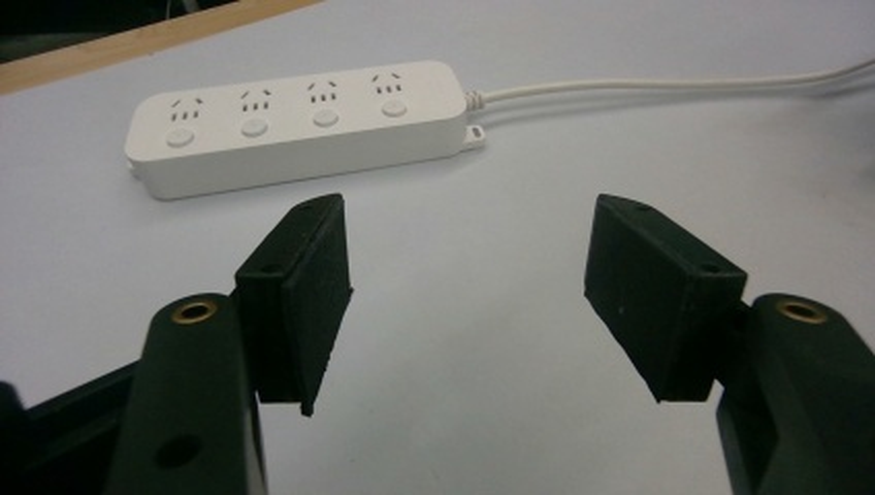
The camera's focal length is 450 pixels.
Q1. Find any strip. Give the pixel, then the depth in inches.
A1. (x=300, y=124), 10.5 in

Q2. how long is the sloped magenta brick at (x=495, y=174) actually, not in the image
A2. Sloped magenta brick not found.

